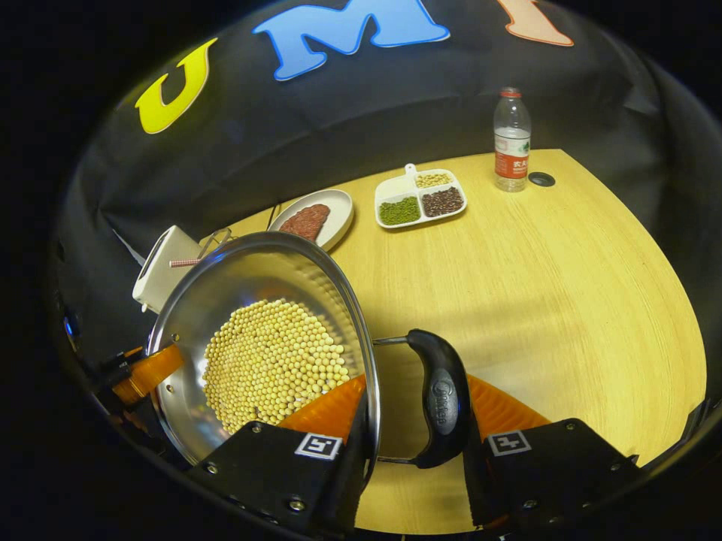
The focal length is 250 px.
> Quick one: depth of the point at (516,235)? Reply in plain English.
The range from the camera to the point at (516,235) is 29.1 centimetres.
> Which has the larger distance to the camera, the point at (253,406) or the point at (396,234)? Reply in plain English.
Looking at the point at (253,406) and the point at (396,234), the one further back is the point at (396,234).
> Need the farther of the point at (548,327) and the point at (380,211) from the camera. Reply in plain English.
In this photo, of the point at (548,327) and the point at (380,211), the more distant one is the point at (380,211).
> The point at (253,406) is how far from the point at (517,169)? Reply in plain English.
From the point at (517,169) to the point at (253,406) it is 50.5 centimetres.
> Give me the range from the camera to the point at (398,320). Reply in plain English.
The photo places the point at (398,320) at a depth of 29.0 centimetres.
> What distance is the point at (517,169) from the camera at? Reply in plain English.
Seen from the camera, the point at (517,169) lies at a depth of 30.3 centimetres.
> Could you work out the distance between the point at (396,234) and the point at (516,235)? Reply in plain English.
The vector from the point at (396,234) to the point at (516,235) has a length of 18.9 centimetres.
